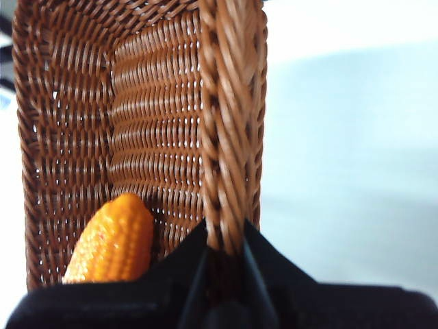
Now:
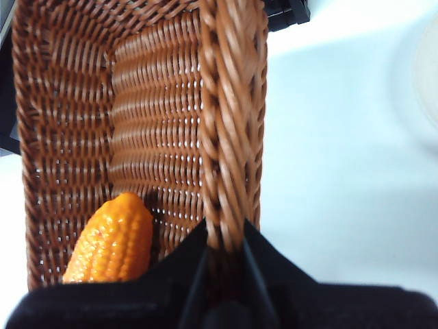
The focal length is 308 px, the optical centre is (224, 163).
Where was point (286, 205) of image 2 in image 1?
[390, 182]
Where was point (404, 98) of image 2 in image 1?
out of view
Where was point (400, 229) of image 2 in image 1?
out of view
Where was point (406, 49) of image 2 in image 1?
out of view
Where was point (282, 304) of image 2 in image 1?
on the gripper
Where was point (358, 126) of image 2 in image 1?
out of view
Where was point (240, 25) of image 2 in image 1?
moved
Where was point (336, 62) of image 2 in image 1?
out of view
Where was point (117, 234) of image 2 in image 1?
moved
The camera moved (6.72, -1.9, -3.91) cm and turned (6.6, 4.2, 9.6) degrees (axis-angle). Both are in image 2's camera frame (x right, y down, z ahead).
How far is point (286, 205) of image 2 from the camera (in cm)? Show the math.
Same point in image 1: (390, 182)
Lens distortion: small
Without the rotation = (390, 182) rotated by (-6.6, -4.2, -9.6) degrees = (367, 191)
Shift in x = 367 - 286 = 81 px
Pixels from centre = 367 - 224 = 143 px
Depth = (focal length * move right - pixels from centre * move ahead) / shift = (308 * 6.72 - 143 * (-3.91)) / 81 = (2069.76 - (-559.13)) / 81 = 2628.89 / 81 = 32.5 cm
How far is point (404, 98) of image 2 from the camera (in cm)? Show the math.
Same point in image 1: out of view, so can't triangulate
Estimated depth: about 30.2 cm
